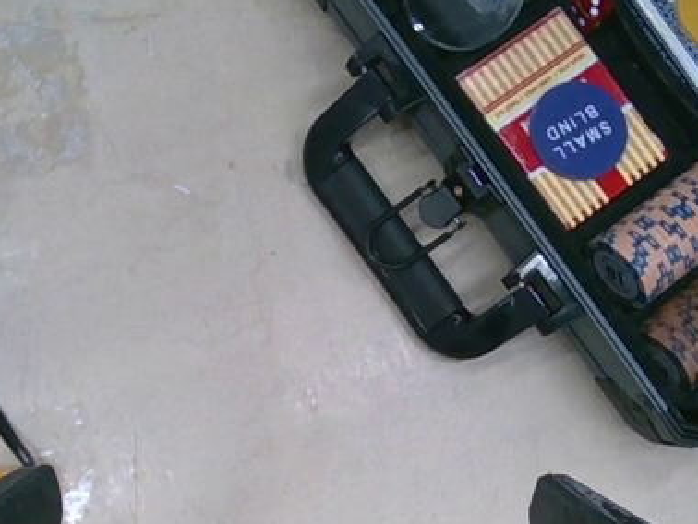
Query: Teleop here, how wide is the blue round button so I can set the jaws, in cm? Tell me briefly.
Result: The breadth of the blue round button is about 4.8 cm.
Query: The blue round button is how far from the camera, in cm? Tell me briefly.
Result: Measured from the camera, the blue round button is 38.0 cm away.
